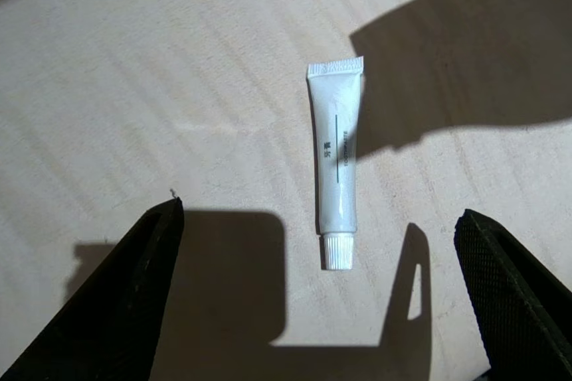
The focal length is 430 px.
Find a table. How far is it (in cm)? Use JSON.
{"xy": [26, 119], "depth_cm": 13.1}
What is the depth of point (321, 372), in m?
0.145
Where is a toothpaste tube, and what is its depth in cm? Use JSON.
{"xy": [336, 165], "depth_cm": 14.6}
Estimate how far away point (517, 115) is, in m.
0.159
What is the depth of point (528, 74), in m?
0.160
